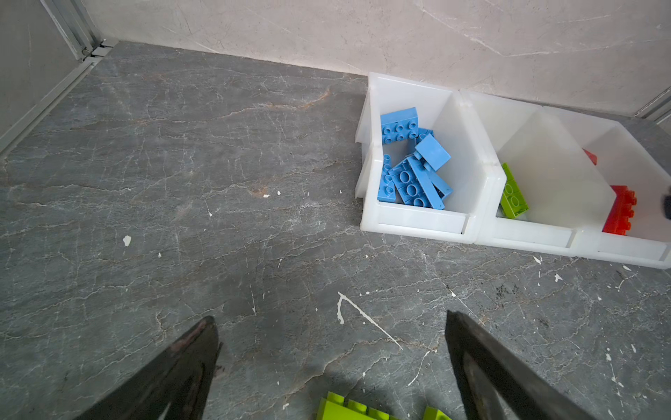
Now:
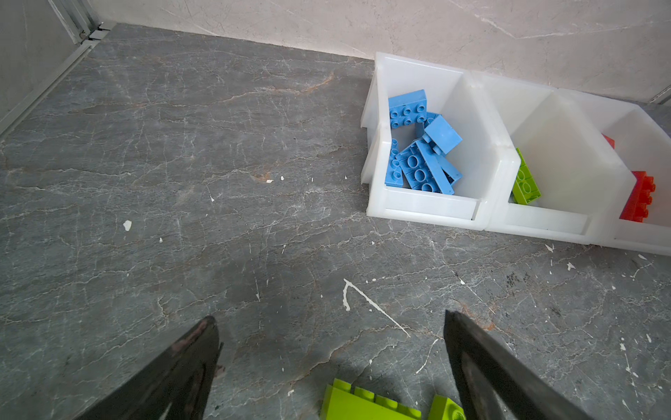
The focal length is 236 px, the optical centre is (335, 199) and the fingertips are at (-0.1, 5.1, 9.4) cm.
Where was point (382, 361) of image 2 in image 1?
[375, 373]
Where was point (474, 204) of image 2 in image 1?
[463, 219]
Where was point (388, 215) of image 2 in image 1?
[381, 229]
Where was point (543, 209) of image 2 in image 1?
[529, 223]
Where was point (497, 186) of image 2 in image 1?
[484, 201]
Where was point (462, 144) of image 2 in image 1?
[451, 161]
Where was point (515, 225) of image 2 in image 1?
[503, 239]
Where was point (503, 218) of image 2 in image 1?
[491, 232]
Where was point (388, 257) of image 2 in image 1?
[381, 270]
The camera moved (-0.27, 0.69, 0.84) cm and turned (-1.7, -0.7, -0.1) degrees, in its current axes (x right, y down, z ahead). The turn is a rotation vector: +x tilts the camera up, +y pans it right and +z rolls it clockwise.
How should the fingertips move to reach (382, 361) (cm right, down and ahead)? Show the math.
Same point in image 1: (375, 373)
Lens distortion: small
Corrected for the turn = (375, 373) rotated by (1.7, 0.7, 0.1) degrees = (377, 363)
Parallax in x = 377 − 382 = -5 px, too small to triangulate
Depth ≈ 18.6 cm
Right of the camera ≈ 3.7 cm
Down from the camera ≈ 12.0 cm
Offset = (right, down, depth) − fingertips = (3.7, 12.0, 18.6) − (-0.1, 5.1, 9.4) = (3.8, 6.9, 9.2) cm
Would the fingertips close on that exact spot? no
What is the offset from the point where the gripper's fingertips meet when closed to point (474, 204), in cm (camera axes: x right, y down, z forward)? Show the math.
Same point in image 1: (463, 219)
Lens distortion: small
Corrected for the turn = (463, 219) rotated by (1.7, 0.7, 0.1) degrees = (466, 212)
Parallax in x = 466 − 474 = -8 px, too small to triangulate
Depth ≈ 22.6 cm
Right of the camera = (x − centre x) × depth ÷ focal length = (474 − 335) × 22.6 ÷ 236 = 13.3 cm
Down from the camera = (y − centre y) × depth ÷ focal length = (204 − 199) × 22.6 ÷ 236 = 0.5 cm
Offset = (right, down, depth) − fingertips = (13.3, 0.5, 22.6) − (-0.1, 5.1, 9.4) = (13.4, -4.6, 13.2) cm
Would the fingertips close on that exact spot? no
